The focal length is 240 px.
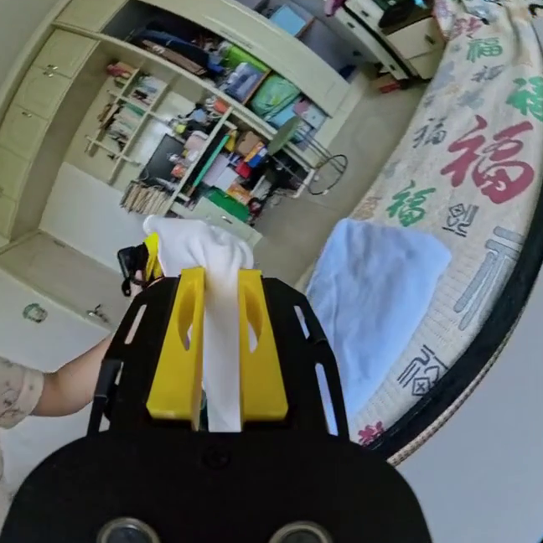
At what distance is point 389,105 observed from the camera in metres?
1.361

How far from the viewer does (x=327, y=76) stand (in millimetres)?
1550

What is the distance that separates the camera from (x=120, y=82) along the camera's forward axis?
4.799 ft

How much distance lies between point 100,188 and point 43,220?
2.738 feet

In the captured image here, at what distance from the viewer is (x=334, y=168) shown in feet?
5.246

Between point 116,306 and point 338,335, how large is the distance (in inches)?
84.62

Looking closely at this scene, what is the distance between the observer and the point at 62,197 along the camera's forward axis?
1.756 m

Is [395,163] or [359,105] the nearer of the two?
[395,163]

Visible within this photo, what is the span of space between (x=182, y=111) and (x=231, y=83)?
25.12 inches

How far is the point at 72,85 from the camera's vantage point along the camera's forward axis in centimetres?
107.5

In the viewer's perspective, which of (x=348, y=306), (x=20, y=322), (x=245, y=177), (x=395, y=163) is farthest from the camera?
(x=245, y=177)

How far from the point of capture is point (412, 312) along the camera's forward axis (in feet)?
0.832

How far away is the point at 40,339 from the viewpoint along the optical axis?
1.012 metres

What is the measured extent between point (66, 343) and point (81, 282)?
76.1 centimetres

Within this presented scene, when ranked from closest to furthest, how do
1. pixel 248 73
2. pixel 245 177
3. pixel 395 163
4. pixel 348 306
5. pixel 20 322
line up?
pixel 348 306 < pixel 395 163 < pixel 20 322 < pixel 248 73 < pixel 245 177

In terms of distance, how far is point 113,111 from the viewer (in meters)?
1.517

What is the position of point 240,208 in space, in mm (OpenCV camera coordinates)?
(-262, -564, 2053)

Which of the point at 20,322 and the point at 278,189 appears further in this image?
the point at 278,189

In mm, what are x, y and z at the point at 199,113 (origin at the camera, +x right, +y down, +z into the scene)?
(-549, -1360, 1696)

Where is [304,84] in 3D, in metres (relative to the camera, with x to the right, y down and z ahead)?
(0.333, -1.448, 1.531)

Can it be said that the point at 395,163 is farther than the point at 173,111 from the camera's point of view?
No

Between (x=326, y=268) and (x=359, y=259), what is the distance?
73mm

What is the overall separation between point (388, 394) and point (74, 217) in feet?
9.306
